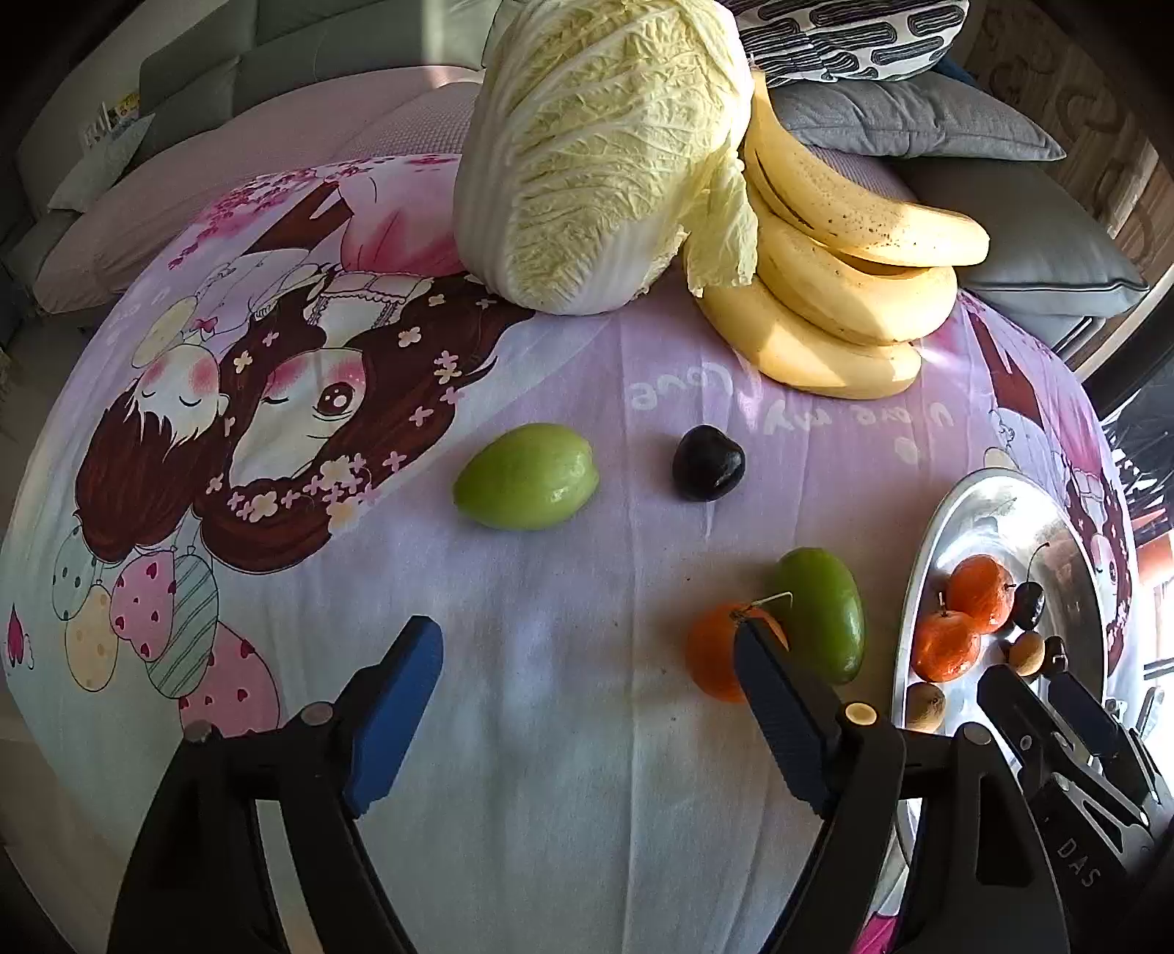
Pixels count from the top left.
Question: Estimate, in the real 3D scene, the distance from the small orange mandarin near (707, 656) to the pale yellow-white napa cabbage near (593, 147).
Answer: ~17.4 cm

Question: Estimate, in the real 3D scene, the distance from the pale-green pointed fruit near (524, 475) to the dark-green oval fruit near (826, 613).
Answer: ~12.0 cm

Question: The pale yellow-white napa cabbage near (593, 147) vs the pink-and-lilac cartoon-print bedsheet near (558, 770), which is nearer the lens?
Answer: The pale yellow-white napa cabbage

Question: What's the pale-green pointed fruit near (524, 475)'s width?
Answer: ~3.8 cm

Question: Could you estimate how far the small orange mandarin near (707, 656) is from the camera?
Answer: ~14.2 cm

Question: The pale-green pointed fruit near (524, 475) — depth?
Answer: ~15.6 cm

